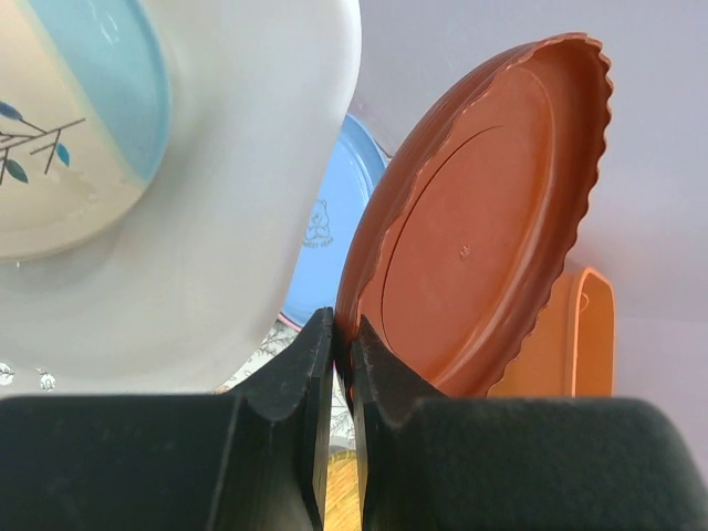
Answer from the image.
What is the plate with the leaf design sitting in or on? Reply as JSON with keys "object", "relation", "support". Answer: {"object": "plate with leaf design", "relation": "on", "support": "large white dish"}
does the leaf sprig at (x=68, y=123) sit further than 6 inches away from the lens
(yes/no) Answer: Yes.
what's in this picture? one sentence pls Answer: A dark two-fingered gripper holds the edge of a reddish-brown plate with a scalloped rim, with a white dish holding a blue and cream plate on the left, and a light blue plate and an orange plastic item behind.
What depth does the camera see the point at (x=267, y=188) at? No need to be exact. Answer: About 10 inches.
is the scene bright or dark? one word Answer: Bright
